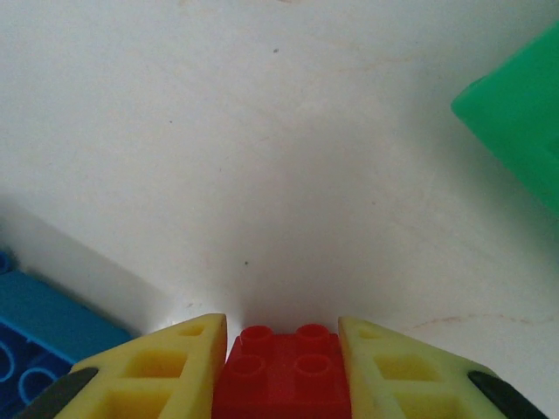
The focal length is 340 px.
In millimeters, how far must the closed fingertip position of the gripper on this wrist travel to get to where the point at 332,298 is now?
19

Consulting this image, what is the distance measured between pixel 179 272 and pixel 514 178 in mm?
101

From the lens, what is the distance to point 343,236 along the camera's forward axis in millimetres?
101

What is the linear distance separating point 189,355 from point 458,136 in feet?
0.286

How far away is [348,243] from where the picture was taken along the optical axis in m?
0.101

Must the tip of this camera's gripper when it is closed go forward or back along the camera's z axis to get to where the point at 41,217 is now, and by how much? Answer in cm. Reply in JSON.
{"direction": "forward", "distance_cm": 1.8}

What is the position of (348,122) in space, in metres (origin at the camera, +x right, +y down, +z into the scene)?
(0.020, -0.024, 0.096)

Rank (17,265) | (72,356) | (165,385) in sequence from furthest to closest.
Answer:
1. (17,265)
2. (72,356)
3. (165,385)

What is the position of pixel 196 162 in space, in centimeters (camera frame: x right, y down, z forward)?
(-2.5, -1.4, 10.3)

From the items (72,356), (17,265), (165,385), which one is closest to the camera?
(165,385)

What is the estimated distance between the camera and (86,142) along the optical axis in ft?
0.348

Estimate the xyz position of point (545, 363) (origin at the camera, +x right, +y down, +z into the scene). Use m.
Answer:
(0.078, 0.045, 0.099)

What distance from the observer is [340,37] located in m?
0.093

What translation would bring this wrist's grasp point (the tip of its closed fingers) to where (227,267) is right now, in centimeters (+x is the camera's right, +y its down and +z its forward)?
(-1.7, -1.6, 1.3)

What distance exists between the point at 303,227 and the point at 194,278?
38 millimetres

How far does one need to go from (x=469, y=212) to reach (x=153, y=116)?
0.314 ft

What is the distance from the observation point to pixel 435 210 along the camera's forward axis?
0.317 ft

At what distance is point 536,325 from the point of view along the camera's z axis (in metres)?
0.098

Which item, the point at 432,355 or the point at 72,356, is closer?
the point at 432,355

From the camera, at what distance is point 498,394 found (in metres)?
0.056

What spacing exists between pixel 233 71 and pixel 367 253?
2.58 inches

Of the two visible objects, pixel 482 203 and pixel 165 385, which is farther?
pixel 482 203

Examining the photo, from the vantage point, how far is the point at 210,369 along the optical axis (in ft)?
0.209

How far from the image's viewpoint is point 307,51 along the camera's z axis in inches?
3.73

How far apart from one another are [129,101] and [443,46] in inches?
3.55

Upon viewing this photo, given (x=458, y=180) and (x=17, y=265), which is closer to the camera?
(x=458, y=180)

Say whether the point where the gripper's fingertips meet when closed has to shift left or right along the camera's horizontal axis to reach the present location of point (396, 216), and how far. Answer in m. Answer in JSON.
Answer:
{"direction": "right", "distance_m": 0.033}
